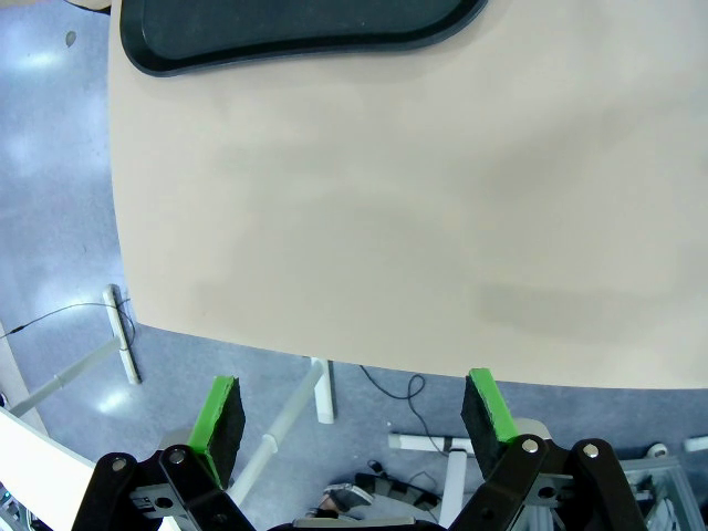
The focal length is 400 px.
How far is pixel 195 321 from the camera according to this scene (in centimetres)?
31.1

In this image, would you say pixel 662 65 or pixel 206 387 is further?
pixel 206 387

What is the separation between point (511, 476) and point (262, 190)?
227mm

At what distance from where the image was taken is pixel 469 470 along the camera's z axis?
4.298 ft

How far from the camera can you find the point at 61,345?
1.809 m

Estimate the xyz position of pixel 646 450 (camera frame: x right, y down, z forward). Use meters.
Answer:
(1.081, 0.660, 1.088)

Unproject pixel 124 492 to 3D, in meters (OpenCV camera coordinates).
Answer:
(-0.057, 0.055, 0.077)

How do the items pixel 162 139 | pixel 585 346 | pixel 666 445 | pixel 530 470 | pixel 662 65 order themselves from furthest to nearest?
pixel 666 445 → pixel 162 139 → pixel 585 346 → pixel 662 65 → pixel 530 470

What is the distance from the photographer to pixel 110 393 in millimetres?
1787

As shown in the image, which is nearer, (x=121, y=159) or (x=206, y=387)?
(x=121, y=159)

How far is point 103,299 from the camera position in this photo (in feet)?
5.115

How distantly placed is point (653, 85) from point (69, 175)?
1.909m

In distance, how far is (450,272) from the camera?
24.1 cm

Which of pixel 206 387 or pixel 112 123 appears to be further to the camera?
pixel 206 387

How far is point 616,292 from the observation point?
0.701 feet

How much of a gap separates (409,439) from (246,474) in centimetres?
70.0

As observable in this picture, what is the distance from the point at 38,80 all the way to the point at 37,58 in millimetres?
124

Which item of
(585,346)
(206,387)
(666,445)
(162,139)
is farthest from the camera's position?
(206,387)

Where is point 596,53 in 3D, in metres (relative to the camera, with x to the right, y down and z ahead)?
(0.139, -0.124, 0.174)

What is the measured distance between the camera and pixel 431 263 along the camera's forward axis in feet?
0.795

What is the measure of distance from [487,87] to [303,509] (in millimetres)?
1953

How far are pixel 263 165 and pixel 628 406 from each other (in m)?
1.376

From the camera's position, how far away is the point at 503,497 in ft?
0.234
